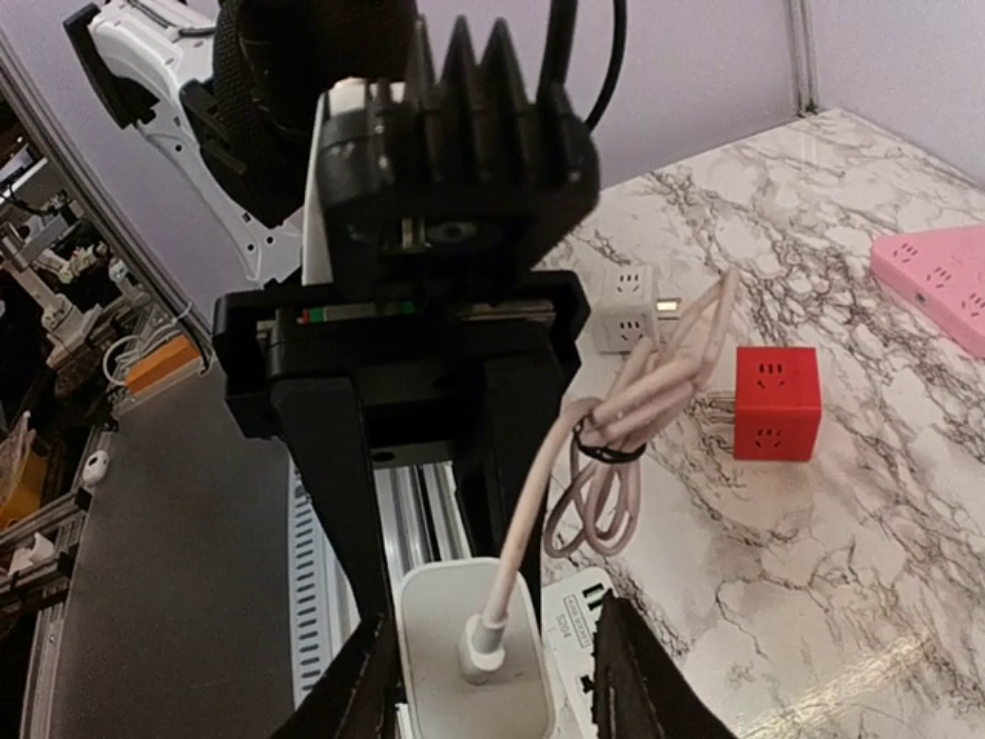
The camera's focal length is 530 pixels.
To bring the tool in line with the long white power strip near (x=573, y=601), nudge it right.
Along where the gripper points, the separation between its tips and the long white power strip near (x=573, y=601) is 143 mm.
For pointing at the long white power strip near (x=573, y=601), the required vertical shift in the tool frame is down.
